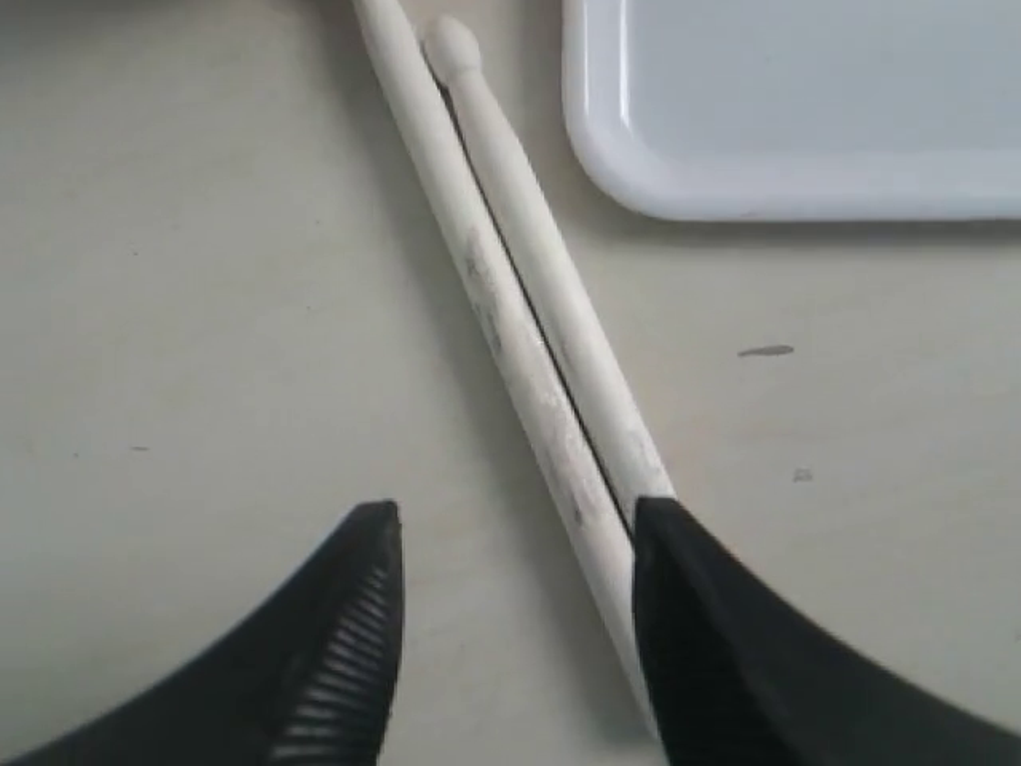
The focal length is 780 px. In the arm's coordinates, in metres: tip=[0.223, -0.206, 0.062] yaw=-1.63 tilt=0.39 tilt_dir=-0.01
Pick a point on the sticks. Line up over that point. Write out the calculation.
Sticks: at (480, 270)
Where the gripper would land: (519, 481)
Offset right in the picture ≈ -0.010 m
Offset up in the picture ≈ 0.054 m
Picture right, in the arm's axes = (cos(yaw), sin(yaw)) = (cos(-1.63), sin(-1.63)) = (-0.059, -0.998)
Picture up, in the arm's axes = (-sin(yaw), cos(yaw)) = (0.998, -0.059)
Move = offset right × picture right + offset up × picture up = -0.010 × (-0.059, -0.998) + 0.054 × (0.998, -0.059) = (0.054, 0.007) m
Goal = tip + move = (0.223, -0.206) + (0.054, 0.007) = (0.277, -0.199) m
Length of the move = √(0.054² + 0.007²) = 0.054 m
Lined up to begin with (within 0.02 m)? 0.054 ≥ 0.02, so no
